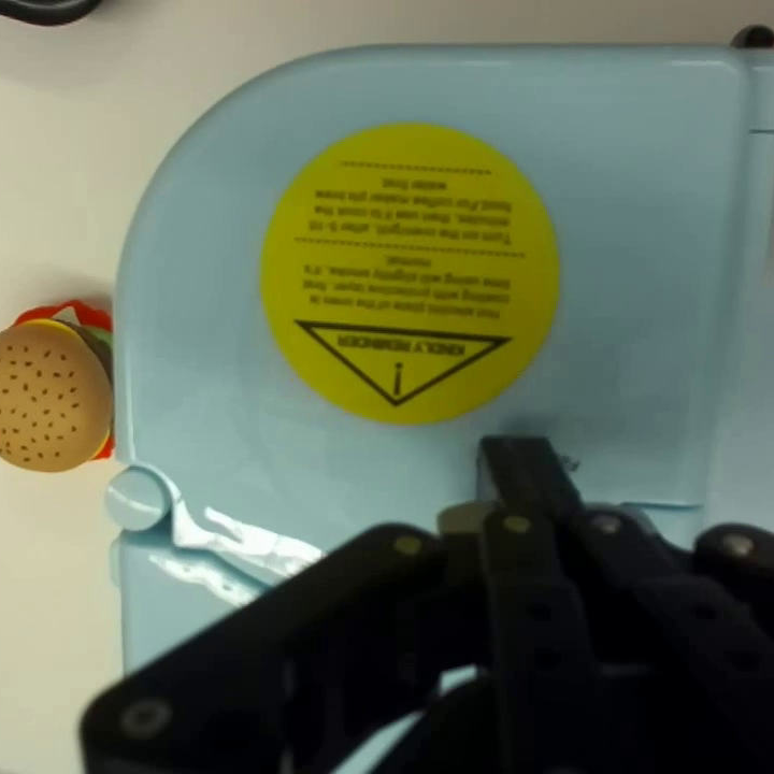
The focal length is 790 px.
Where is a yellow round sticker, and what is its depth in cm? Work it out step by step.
Location: (412, 248)
Edges: (410, 124), (410, 423)
Size in the image = 423 - 124 = 299 px
True size ≈ 6.5 cm
Depth = focal length · true size / size in the image = 790 · 6.5 / 299 = 17.2 cm
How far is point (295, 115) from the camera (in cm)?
17.0
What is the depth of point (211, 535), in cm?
19.0
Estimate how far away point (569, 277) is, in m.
0.170
